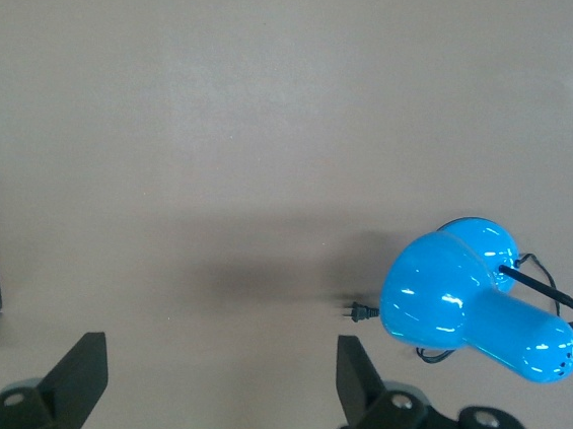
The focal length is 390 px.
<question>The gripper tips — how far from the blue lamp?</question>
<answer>Approximately 0.247 m.</answer>
